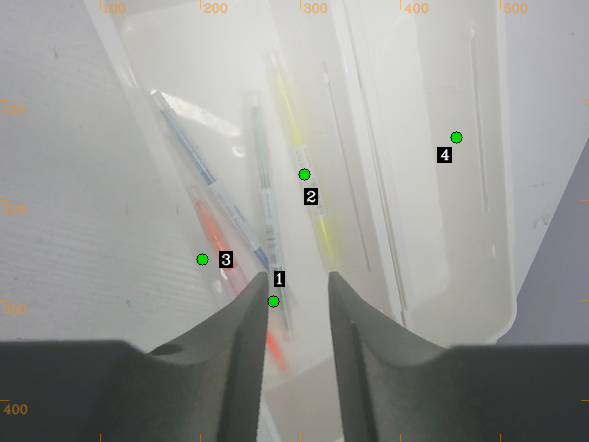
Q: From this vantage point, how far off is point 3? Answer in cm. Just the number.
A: 21.9
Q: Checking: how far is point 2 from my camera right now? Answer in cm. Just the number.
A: 22.0
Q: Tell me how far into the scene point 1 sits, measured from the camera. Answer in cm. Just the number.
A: 24.5
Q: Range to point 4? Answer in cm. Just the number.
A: 24.3
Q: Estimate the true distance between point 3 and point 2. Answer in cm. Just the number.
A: 8.0
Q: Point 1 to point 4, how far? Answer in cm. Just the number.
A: 16.6
